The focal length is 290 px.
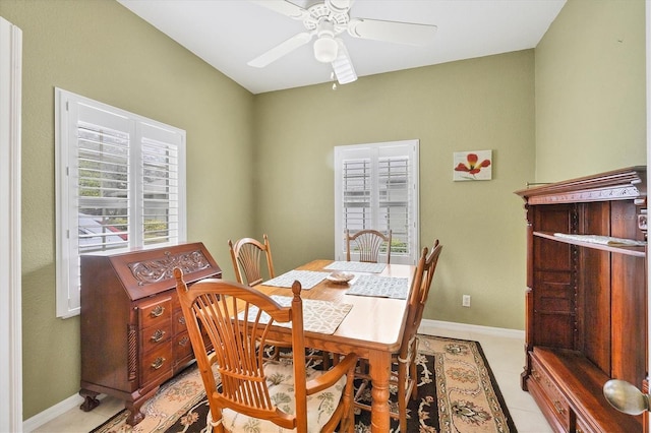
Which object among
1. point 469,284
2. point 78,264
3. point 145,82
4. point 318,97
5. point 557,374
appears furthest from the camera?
point 318,97

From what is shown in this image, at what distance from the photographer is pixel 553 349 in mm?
1914

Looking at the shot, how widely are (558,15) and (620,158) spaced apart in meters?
1.45

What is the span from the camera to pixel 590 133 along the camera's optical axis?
6.45 feet

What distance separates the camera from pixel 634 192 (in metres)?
1.08

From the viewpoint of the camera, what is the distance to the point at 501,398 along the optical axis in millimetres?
1975

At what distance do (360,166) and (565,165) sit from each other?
1.87 meters

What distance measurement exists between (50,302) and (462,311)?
3450 millimetres

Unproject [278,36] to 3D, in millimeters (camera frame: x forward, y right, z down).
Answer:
(2627, -427, -1629)

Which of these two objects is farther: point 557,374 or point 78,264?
point 78,264

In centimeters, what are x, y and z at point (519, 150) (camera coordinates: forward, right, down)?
(289, 193, -65)

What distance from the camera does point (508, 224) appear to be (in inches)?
115

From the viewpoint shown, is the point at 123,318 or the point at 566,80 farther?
the point at 566,80

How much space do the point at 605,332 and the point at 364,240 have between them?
2.01m

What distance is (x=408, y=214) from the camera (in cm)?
324

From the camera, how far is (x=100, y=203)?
206 centimetres

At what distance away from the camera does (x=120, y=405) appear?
1956mm

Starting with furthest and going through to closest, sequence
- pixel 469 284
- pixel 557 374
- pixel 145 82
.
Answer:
pixel 469 284, pixel 145 82, pixel 557 374

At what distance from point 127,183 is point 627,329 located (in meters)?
3.27

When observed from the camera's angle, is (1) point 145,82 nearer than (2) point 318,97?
Yes

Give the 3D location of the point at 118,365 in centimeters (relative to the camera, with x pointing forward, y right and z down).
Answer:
(181, -129, 93)

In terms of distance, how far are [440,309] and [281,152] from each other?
2682 mm

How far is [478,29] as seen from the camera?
2549mm
